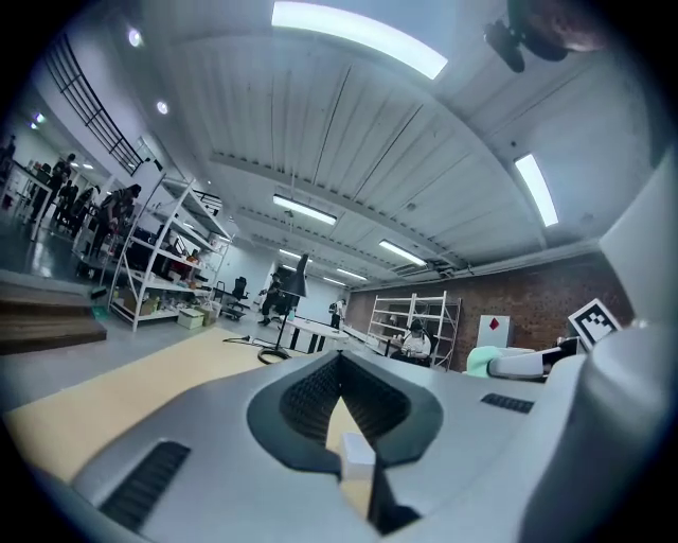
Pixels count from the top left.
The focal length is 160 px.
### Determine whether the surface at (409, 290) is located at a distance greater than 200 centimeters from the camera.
yes

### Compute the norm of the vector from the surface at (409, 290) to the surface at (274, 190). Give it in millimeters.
4840 millimeters

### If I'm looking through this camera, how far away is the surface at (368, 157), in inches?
73.3 inches

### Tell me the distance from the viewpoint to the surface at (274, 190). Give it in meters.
3.022 meters

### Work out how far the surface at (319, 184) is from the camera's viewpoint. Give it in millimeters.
2605 millimeters

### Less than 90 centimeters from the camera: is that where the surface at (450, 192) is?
no

